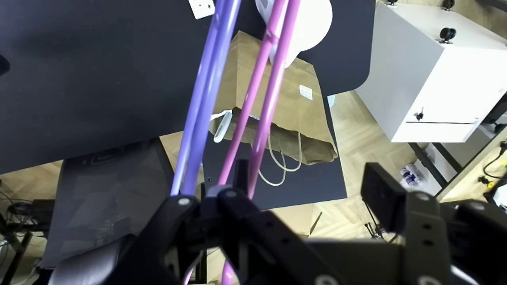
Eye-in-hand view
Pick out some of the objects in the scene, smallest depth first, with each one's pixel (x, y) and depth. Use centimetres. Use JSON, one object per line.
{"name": "brown paper bag", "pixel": [300, 130], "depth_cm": 61.2}
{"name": "white cabinet", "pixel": [436, 73], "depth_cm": 112.2}

